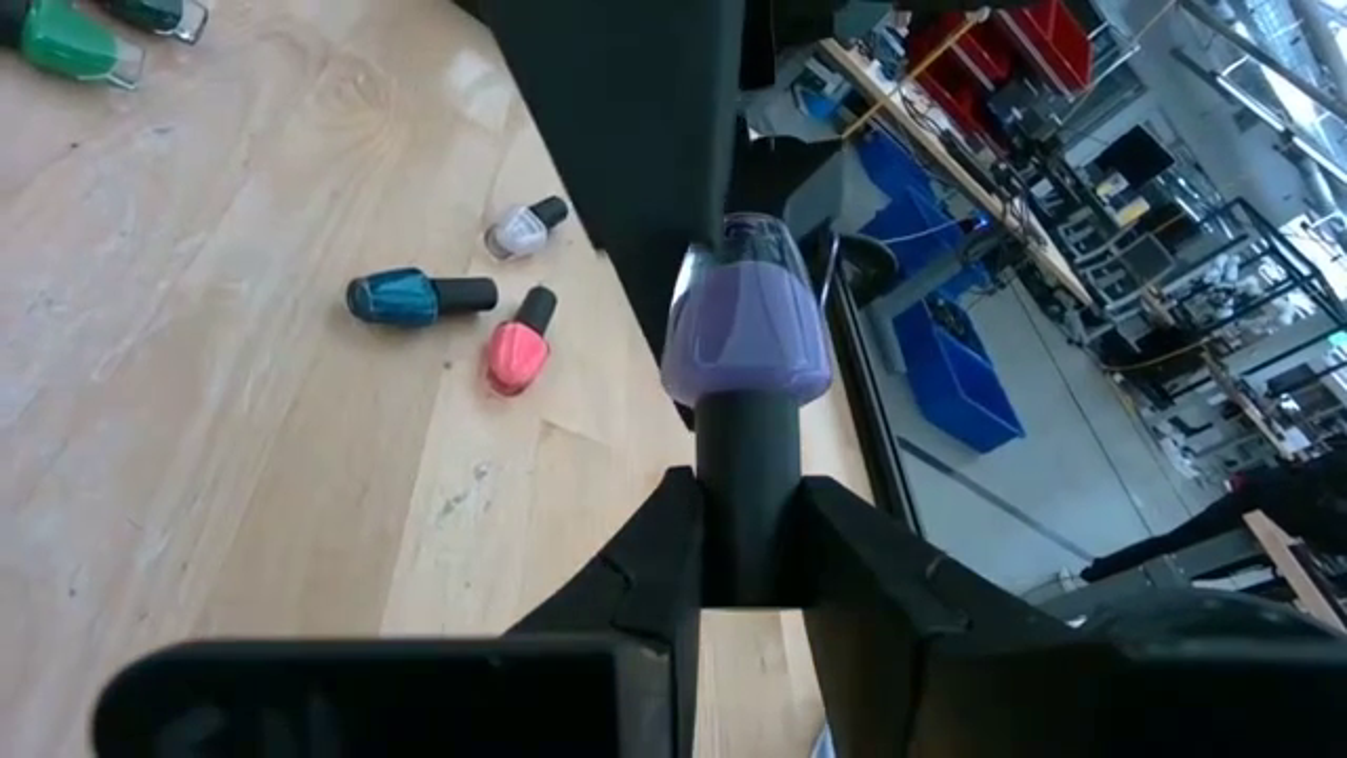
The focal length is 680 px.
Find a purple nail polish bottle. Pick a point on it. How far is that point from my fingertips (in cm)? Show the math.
Where the fingertips would meet: pixel (742, 501), depth ≈ 10.9 cm
Purple nail polish bottle: pixel (750, 335), depth ≈ 10.1 cm
Ahead = object depth - fingertip depth = 10.1 - 10.9 = -0.8 cm
Right of the fingertips ≈ 0.0 cm
Down from the fingertips ≈ -2.6 cm
Straight-line distance = √(ahead² + right² + down²) = √((-0.8)² + 0.0² + (-2.6)²) = 2.7 cm
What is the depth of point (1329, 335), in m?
4.082
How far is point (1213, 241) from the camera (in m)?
4.360
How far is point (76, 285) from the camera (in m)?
0.204
